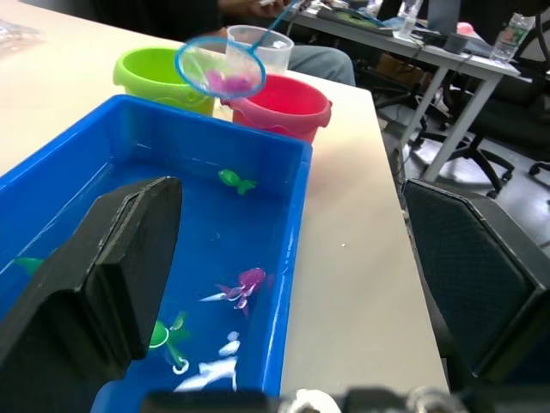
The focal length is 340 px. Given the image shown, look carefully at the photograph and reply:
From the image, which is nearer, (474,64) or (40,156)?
(40,156)

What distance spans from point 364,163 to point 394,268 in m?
0.188

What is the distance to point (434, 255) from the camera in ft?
0.270

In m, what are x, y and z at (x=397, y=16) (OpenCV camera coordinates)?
(0.437, -0.680, 1.185)

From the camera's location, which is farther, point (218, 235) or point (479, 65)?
point (479, 65)

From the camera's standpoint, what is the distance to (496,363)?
2.53 inches

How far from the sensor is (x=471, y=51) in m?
1.115

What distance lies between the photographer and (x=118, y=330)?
0.207 ft

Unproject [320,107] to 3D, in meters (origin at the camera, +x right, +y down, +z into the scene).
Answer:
(0.051, -0.112, 0.375)

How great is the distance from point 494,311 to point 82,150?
0.295 meters

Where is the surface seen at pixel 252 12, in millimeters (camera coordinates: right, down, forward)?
(-77, -683, 1169)

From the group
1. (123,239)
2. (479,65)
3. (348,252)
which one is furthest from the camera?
(479,65)

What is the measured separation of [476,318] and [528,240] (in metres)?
0.018

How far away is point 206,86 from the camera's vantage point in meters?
0.329

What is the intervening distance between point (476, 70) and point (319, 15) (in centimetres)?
53.6

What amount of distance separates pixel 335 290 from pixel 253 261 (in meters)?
0.073

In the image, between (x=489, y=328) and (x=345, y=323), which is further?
(x=345, y=323)

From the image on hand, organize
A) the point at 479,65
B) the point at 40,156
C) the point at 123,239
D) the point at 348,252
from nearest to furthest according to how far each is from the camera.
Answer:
the point at 123,239 → the point at 40,156 → the point at 348,252 → the point at 479,65

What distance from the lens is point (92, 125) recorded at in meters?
0.276

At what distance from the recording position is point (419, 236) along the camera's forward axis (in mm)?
90

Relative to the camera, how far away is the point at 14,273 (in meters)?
0.221

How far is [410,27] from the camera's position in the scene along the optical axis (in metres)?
1.107

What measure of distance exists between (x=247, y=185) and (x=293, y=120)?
0.077 m
